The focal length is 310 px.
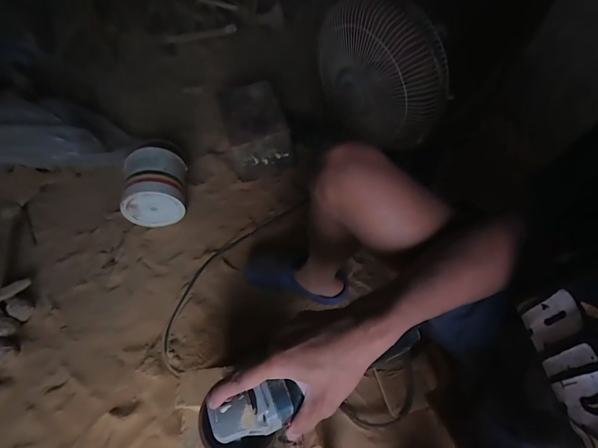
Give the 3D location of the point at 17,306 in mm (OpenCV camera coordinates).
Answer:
(-754, 221, 836)

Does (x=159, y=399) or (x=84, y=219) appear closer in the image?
(x=159, y=399)

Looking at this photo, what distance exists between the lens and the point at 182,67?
131.7cm

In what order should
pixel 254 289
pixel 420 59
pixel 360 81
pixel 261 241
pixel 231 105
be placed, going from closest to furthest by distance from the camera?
1. pixel 420 59
2. pixel 360 81
3. pixel 254 289
4. pixel 261 241
5. pixel 231 105

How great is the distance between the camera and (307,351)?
300 mm

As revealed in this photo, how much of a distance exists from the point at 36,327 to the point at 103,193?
47.6cm

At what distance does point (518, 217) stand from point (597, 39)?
1.162 ft

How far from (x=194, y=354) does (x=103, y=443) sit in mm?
239

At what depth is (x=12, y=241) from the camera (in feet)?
3.054

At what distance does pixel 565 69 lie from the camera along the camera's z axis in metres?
0.526

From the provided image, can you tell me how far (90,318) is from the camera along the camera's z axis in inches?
32.89

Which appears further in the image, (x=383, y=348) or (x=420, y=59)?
(x=420, y=59)

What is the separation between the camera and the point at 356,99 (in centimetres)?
68.9

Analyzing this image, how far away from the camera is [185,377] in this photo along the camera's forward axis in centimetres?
57.6

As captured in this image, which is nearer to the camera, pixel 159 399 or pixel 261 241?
pixel 159 399

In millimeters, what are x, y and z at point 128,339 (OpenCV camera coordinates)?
(-431, 292, 789)

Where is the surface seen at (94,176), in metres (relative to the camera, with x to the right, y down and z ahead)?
(-0.712, -0.166, 1.088)

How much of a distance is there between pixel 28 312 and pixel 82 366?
235mm

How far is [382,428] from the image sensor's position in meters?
0.630

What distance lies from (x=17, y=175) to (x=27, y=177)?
1.04 inches

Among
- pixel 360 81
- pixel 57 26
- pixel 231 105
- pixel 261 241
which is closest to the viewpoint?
pixel 360 81

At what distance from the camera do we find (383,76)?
62.0 centimetres

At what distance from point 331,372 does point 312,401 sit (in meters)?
0.038
